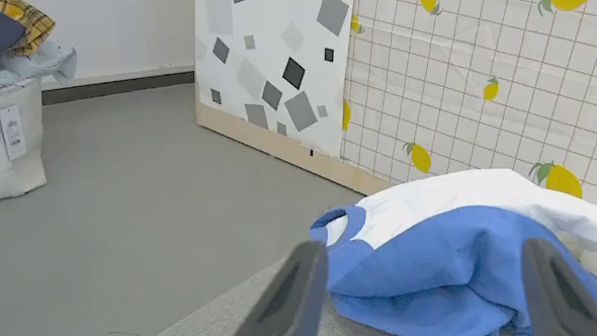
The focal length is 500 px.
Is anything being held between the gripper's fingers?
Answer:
Nothing appears to be gripped, though blue and white fabric lies just beyond the fingers.
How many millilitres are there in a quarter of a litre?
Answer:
There are 250 millilitres in a quarter of a litre.
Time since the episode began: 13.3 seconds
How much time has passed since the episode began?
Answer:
13.3 seconds
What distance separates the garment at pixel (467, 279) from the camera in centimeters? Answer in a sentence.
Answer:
Measured from the camera, the garment at pixel (467, 279) is 28.6 centimetres away.
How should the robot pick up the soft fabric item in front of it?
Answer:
Pinch a raised fold of the fabric gently and lift slowly so that it doesn't slip or snag.
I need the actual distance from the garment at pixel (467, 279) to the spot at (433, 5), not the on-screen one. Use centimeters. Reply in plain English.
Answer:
Straight-line distance, the garment at pixel (467, 279) to the spot at (433, 5): 87.4 centimetres.
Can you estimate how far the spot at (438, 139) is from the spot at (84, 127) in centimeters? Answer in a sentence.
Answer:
The real-world distance between the spot at (84, 127) and the spot at (438, 139) is approximately 115.0 centimetres.
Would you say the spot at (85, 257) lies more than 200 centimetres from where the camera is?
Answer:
No
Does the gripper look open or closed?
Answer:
The gripper looks open, with a wide gap between its two fingers.
